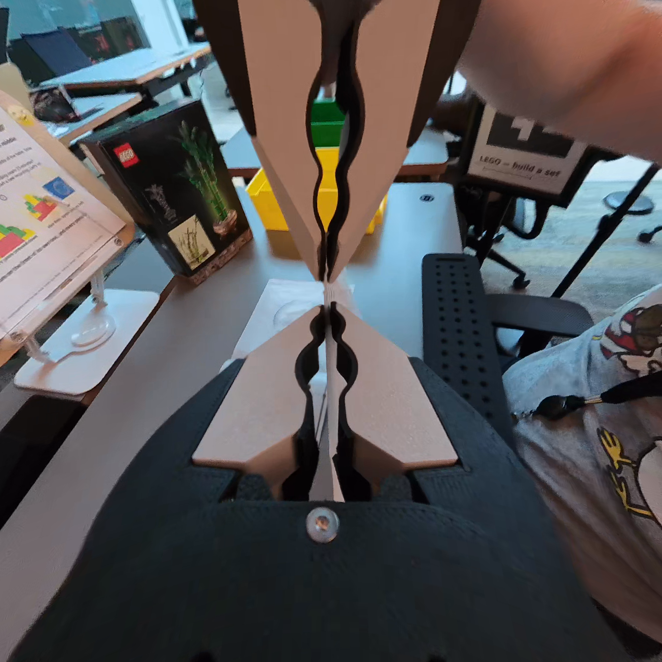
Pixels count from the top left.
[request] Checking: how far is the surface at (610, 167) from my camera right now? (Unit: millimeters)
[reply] approximately 1982 mm
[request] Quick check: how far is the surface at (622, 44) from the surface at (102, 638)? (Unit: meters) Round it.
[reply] approximately 0.39 m
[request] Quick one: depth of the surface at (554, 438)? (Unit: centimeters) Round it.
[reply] approximately 32 cm
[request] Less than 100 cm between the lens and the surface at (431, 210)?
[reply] yep
